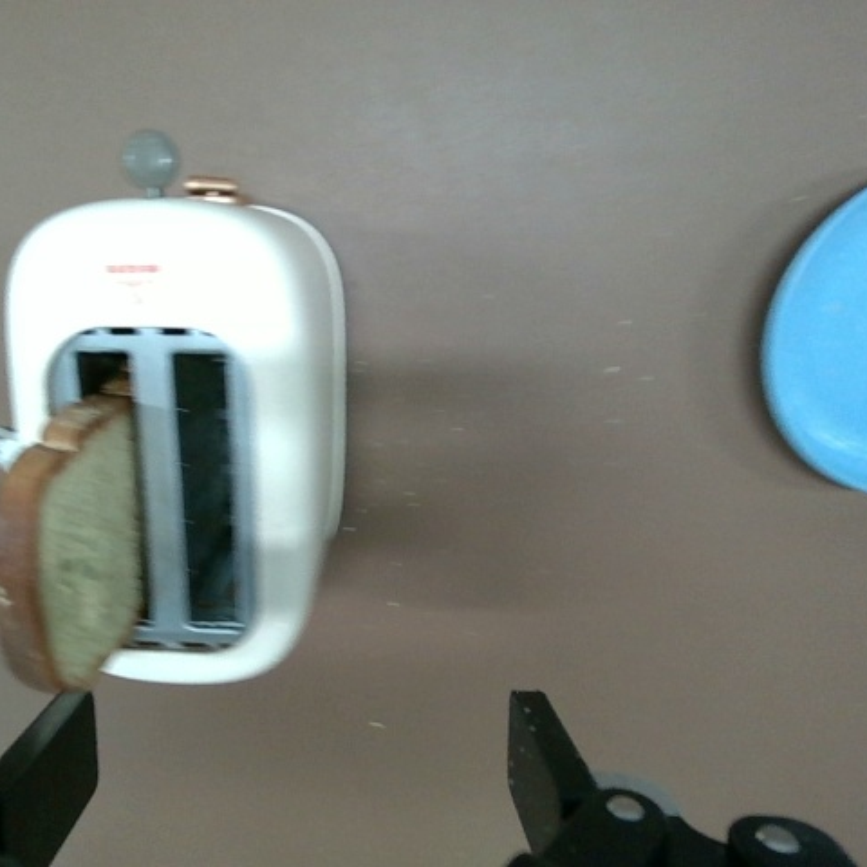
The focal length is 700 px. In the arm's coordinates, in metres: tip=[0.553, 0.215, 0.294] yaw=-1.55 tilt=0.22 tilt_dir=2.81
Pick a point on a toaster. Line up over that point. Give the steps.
Toaster: at (205, 293)
Spot straight below the gripper: (368, 400)
Error right in the image ~ -0.056 m
Error up in the image ~ 0.083 m
Image right, in the arm's axes = (cos(yaw), sin(yaw)) = (cos(-1.55), sin(-1.55)) = (0.021, -1.000)
Image up, in the arm's axes = (-sin(yaw), cos(yaw)) = (1.000, 0.021)
Move = error right * image right + error up * image up = -0.056 * (0.021, -1.000) + 0.083 * (1.000, 0.021) = (0.082, 0.058) m
Goal = tip + move = (0.553, 0.215) + (0.082, 0.058) = (0.635, 0.273) m
Length of the move = sqrt(0.082**2 + 0.058**2) = 0.100 m
Lined up already (within 0.02 m)? 0.100 >= 0.02, so no
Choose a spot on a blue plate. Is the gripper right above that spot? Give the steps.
Blue plate: at (842, 329)
Spot straight below the gripper: (368, 400)
Error right in the image ~ 0.284 m
Error up in the image ~ 0.045 m
Image right, in the arm's axes = (cos(yaw), sin(yaw)) = (cos(-1.55), sin(-1.55)) = (0.021, -1.000)
Image up, in the arm's axes = (-sin(yaw), cos(yaw)) = (1.000, 0.021)
Move = error right * image right + error up * image up = 0.284 * (0.021, -1.000) + 0.045 * (1.000, 0.021) = (0.051, -0.283) m
Goal = tip + move = (0.553, 0.215) + (0.051, -0.283) = (0.604, -0.068) m
Length of the move = sqrt(0.051**2 + (-0.283)**2) = 0.288 m
Lined up (within 0.02 m)? 0.288 >= 0.02, so no
